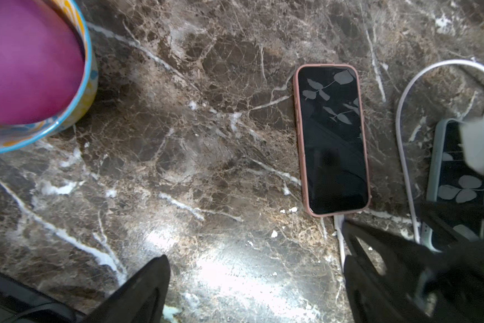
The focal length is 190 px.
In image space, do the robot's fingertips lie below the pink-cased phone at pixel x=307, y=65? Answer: Yes.
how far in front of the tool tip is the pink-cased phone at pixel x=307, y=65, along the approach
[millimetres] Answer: It's 154 millimetres.
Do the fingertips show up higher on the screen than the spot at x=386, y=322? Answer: Yes.
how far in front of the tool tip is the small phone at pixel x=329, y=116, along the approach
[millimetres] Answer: It's 131 millimetres.
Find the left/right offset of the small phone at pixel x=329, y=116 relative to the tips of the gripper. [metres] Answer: Looks like 0.078 metres to the right.
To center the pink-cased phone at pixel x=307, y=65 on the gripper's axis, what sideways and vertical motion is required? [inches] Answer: The alignment correction needed for the pink-cased phone at pixel x=307, y=65 in the gripper frame is 2.2 inches to the right and 3.2 inches up.
